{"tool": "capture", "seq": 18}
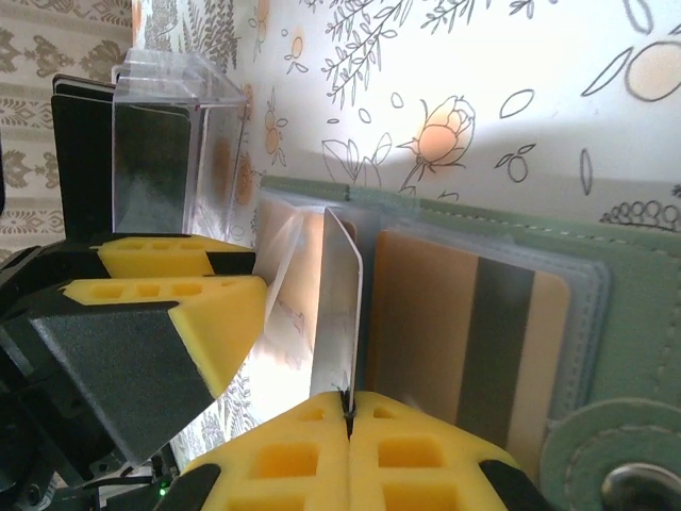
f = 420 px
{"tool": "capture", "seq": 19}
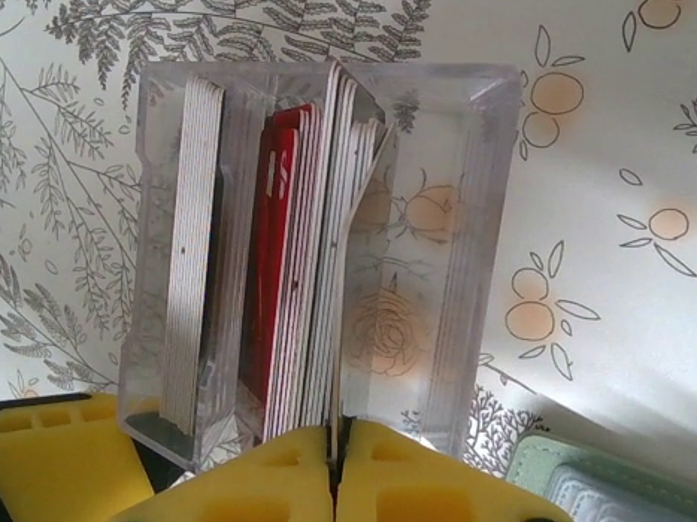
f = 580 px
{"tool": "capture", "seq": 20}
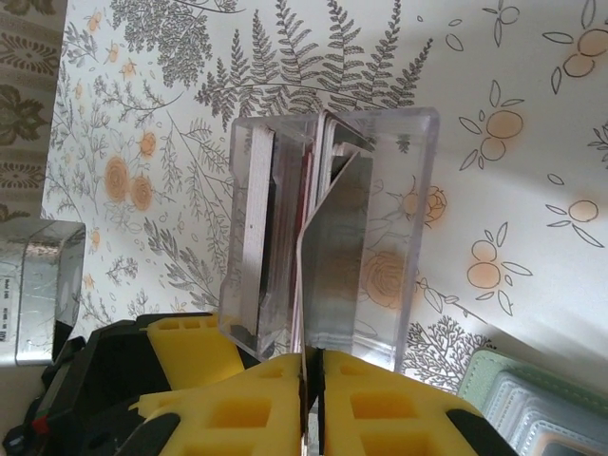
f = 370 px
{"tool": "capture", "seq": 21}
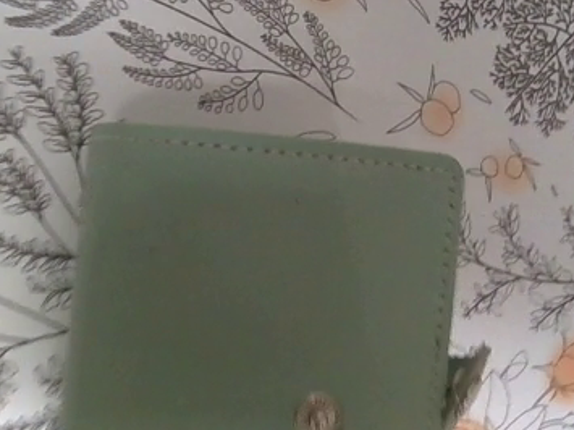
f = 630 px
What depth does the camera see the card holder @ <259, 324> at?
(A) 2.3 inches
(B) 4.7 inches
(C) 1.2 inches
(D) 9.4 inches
B
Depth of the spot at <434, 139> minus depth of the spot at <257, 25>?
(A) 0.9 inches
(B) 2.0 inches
A
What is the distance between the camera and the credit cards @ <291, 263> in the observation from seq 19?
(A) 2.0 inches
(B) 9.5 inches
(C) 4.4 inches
C
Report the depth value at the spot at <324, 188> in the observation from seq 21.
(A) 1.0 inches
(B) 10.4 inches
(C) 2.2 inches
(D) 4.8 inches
D
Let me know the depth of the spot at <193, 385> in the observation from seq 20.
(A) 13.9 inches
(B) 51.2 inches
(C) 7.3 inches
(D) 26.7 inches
C
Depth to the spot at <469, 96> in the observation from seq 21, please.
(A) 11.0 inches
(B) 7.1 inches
B
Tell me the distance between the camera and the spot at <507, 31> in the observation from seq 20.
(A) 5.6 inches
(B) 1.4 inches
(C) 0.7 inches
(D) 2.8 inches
A
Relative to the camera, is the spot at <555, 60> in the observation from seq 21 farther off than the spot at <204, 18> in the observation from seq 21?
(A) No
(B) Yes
B
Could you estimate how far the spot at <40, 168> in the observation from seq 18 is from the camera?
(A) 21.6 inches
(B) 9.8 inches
A
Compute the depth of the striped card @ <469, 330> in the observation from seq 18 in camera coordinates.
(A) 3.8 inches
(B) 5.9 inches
A
